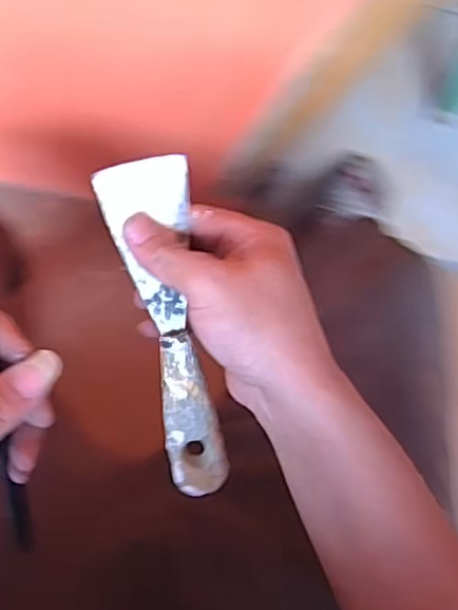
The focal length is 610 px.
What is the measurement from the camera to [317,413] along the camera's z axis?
27.1 cm

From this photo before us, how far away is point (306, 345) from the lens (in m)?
0.273

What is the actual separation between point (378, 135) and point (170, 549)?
880 mm

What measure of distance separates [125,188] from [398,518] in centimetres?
20.3

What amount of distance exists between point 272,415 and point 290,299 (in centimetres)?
5.5

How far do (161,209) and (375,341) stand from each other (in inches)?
8.08

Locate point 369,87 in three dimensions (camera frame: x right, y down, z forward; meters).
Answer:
(0.228, -0.360, 1.056)

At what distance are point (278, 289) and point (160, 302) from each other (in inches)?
2.85

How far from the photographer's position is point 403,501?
277mm

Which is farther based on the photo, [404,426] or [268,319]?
[404,426]

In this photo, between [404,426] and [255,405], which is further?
[404,426]

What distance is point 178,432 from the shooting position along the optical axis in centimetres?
32.4

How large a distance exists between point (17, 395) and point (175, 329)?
0.346ft

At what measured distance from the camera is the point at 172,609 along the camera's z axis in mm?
366

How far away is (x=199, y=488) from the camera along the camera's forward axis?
1.084ft

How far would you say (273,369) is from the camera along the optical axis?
271 mm

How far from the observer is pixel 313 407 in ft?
0.888

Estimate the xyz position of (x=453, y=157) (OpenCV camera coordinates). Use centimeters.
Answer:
(35.3, -23.5, 103.7)

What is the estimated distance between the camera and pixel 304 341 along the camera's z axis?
10.74 inches

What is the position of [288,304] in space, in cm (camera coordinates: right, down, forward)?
(2.5, 0.0, 27.7)
